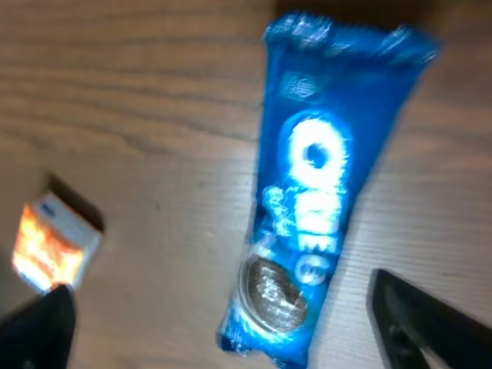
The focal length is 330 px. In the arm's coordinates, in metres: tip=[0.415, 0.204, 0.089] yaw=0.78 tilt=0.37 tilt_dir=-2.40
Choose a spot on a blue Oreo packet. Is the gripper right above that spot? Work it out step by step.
Blue Oreo packet: pixel (343, 70)
Where the gripper would land: (271, 198)
Error right in the picture ~ 0.024 m
Error up in the picture ~ 0.060 m
Picture right, in the arm's axes = (cos(yaw), sin(yaw)) = (cos(0.78), sin(0.78)) = (0.711, 0.703)
Picture up, in the arm's axes = (-sin(yaw), cos(yaw)) = (-0.703, 0.711)
Move = error right * picture right + error up * picture up = 0.024 * (0.711, 0.703) + 0.060 * (-0.703, 0.711) = (-0.025, 0.060) m
Goal = tip + move = (0.415, 0.204) + (-0.025, 0.060) = (0.390, 0.264) m
Length of the move = sqrt((-0.025)**2 + 0.060**2) = 0.065 m
Lined up (within 0.02 m)? 0.065 >= 0.02, so no
